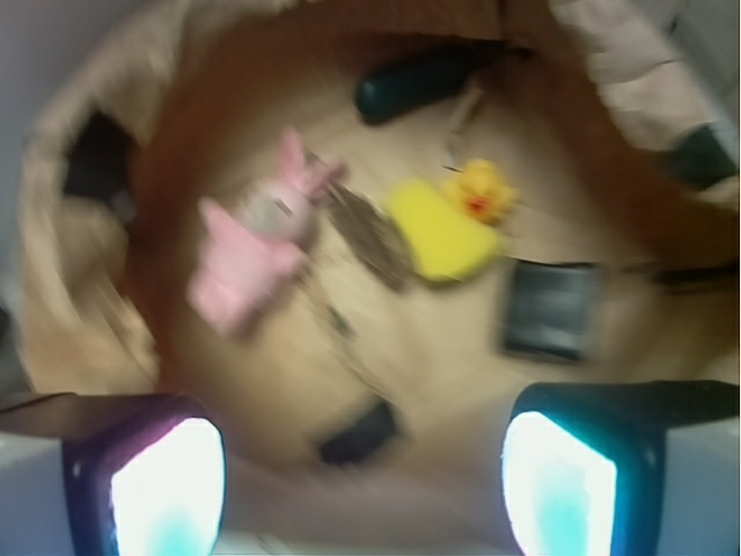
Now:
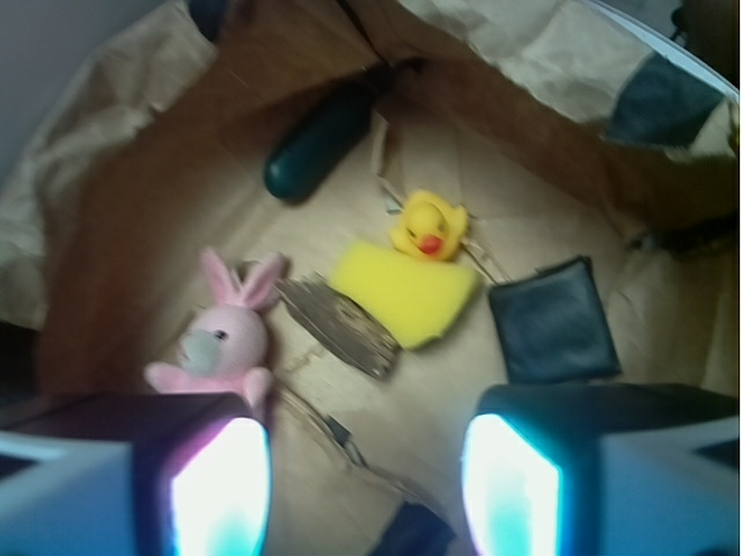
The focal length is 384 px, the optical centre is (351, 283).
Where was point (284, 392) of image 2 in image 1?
[308, 277]
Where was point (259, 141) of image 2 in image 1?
[364, 61]
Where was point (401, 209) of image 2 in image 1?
[457, 168]
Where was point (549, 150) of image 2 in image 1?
[597, 170]
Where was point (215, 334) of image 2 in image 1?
[276, 201]
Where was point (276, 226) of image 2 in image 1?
[346, 138]
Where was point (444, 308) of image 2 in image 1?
[467, 258]
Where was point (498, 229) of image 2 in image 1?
[530, 217]
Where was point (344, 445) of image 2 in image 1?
[344, 338]
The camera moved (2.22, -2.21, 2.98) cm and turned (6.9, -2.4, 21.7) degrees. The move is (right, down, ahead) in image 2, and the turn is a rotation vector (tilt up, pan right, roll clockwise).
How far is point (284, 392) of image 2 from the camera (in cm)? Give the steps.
Match in image 1: (308, 277)
Lens distortion: small
Without the rotation = (308, 277) rotated by (-6.9, 2.4, -21.7) degrees = (333, 336)
Disparity in y = 336 − 392 = -56 px
Pixels from centre = 336 − 283 = 53 px
Depth = (focal length × move down − pixels from centre × move ahead) ÷ disparity = (384 × (-2.21) − 53 × 2.98) ÷ (-56) = (-848.64 − 157.94) ÷ (-56) = -1006.58 ÷ (-56) = 18.0 cm
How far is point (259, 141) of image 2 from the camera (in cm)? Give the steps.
Match in image 1: (364, 61)
Lens distortion: small
Without the rotation = (364, 61) rotated by (-6.9, 2.4, -21.7) degrees = (309, 126)
Disparity in x = 309 − 259 = 50 px
Pixels from centre = 309 − 351 = -42 px
Depth = (focal length × move right − pixels from centre × move ahead) ÷ disparity = (384 × 2.22 − (-42) × 2.98) ÷ 50 = (852.48 − (-125.16)) ÷ 50 = 977.64 ÷ 50 = 19.6 cm
